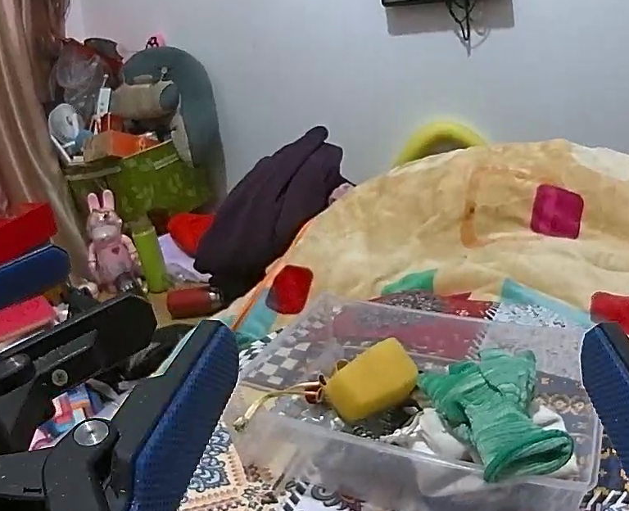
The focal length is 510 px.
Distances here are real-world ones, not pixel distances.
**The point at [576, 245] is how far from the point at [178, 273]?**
92.7 centimeters

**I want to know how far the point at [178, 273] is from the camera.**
125.4 centimeters

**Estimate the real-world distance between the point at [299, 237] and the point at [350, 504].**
68.0 centimeters

